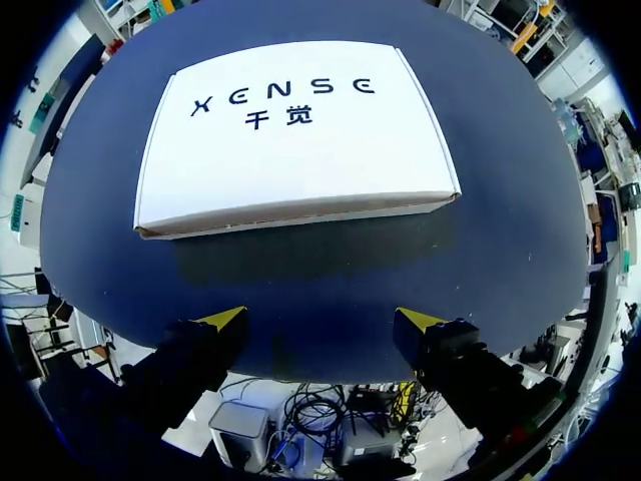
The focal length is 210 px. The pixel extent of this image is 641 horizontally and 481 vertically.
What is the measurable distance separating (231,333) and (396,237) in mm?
115

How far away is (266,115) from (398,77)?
0.311 feet

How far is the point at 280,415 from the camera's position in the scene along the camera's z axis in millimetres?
679

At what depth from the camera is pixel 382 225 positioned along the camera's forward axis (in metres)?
0.138

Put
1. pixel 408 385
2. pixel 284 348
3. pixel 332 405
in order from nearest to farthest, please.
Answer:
pixel 284 348 → pixel 332 405 → pixel 408 385

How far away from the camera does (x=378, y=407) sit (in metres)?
0.703

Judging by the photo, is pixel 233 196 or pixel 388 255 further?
pixel 388 255

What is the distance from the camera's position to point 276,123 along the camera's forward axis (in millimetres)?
103

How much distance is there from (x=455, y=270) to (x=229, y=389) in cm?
103.0

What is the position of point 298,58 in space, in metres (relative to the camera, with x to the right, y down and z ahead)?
(-0.017, -0.126, 0.111)

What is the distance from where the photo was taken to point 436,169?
10.2 centimetres

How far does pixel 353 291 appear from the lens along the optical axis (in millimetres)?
133

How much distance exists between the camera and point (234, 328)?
9.1 cm

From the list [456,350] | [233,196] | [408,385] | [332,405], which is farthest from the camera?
[408,385]

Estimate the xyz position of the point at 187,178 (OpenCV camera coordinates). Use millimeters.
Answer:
(-74, -31, 97)

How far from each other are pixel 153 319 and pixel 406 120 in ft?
0.770

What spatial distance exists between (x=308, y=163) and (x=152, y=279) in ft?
0.494

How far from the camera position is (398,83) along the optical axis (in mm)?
110

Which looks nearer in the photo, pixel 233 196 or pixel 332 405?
pixel 233 196

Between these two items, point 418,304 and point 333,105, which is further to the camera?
point 418,304

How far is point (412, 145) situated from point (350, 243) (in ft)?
0.236

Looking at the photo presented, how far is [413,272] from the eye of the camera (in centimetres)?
13.6

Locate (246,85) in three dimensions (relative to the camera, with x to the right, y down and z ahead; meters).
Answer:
(-0.049, -0.098, 0.106)
